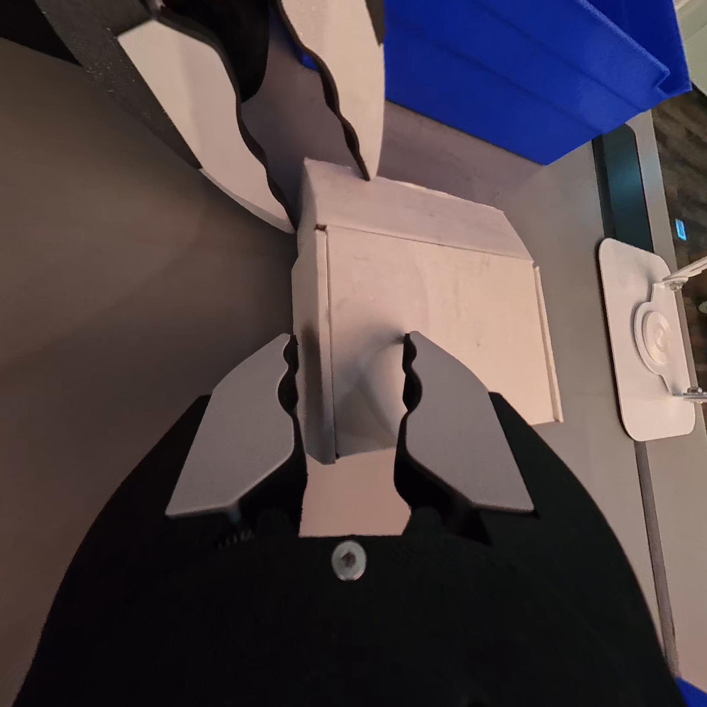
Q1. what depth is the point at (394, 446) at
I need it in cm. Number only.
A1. 13.5

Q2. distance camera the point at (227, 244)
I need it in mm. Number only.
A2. 170

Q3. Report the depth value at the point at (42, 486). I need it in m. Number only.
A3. 0.125

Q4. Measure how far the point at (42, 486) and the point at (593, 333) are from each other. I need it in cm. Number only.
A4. 43.1

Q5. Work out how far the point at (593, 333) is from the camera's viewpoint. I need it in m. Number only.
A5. 0.310

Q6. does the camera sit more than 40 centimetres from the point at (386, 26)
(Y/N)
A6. N

